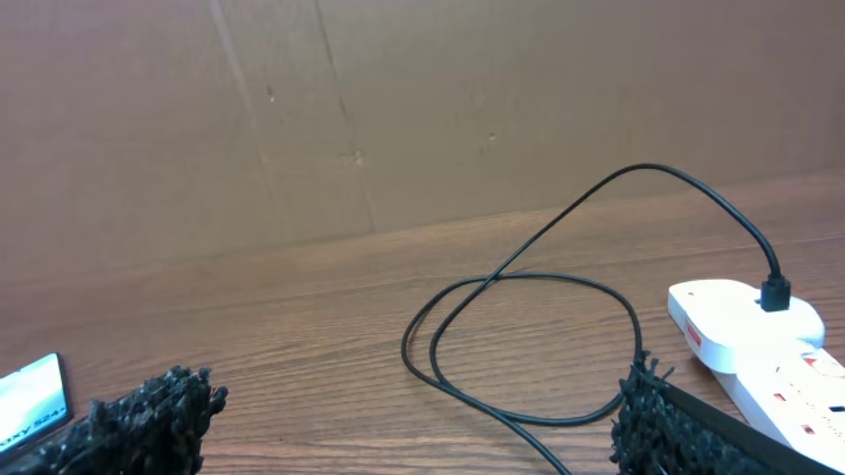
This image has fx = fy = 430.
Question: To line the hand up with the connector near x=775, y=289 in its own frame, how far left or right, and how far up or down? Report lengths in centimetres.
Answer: Go 22.2cm to the right and 7.0cm down.

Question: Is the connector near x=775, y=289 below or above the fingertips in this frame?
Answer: In the frame, the connector near x=775, y=289 is above the fingertips.

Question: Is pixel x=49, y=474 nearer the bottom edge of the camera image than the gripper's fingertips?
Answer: Yes.

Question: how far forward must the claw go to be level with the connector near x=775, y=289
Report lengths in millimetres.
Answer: The connector near x=775, y=289: 157mm.

